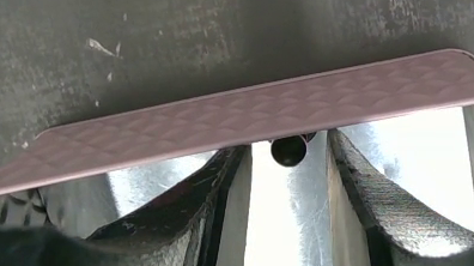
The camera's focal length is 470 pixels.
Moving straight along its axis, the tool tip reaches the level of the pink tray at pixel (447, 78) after 1.0 centimeters.
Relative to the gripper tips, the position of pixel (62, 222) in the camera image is lower.
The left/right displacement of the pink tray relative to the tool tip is 4.8 centimeters to the right.
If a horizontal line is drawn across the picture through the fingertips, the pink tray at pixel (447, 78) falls above it.
